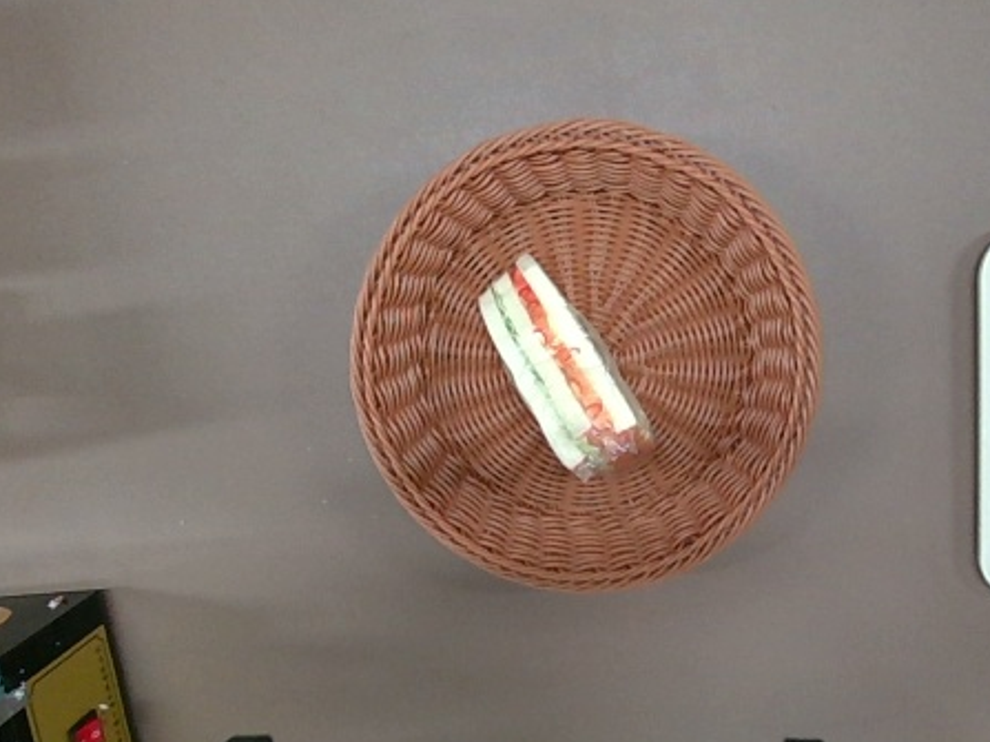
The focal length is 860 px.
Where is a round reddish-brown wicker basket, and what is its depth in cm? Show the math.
Pixel: (665, 249)
Endpoints: (420, 522), (752, 190)
Size in the image = sqrt((752 - 420)**2 + (522 - 190)**2) = 470 px
Real size ~ 29.1 cm
Depth = focal length * real size / size in the image = 860 * 29.1 / 470 = 53.2 cm
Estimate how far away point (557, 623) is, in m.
0.635
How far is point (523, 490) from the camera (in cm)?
59.7
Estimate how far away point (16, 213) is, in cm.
55.8
